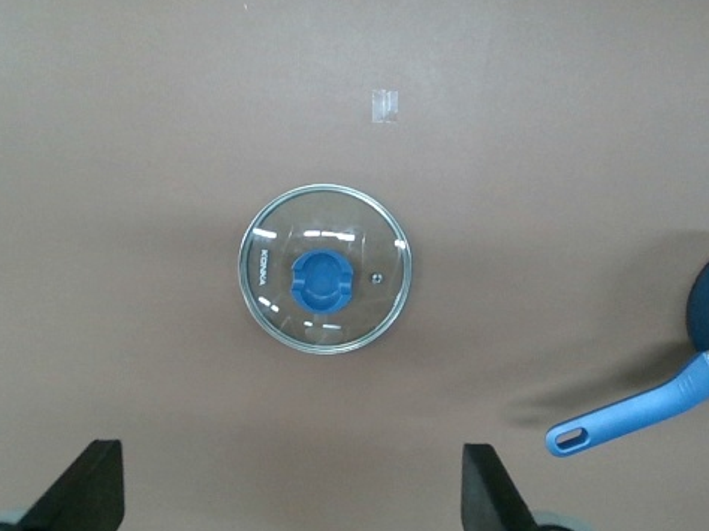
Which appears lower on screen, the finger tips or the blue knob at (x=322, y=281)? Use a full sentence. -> In the picture, the finger tips appear lower than the blue knob at (x=322, y=281).
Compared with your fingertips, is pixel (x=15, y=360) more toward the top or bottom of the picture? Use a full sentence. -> Pixel (x=15, y=360) is closer to the top edge than the fingertips.
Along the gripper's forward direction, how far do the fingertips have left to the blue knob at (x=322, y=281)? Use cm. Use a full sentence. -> The fingertips would draw level with the blue knob at (x=322, y=281) after a forward move of 36.5 centimetres.
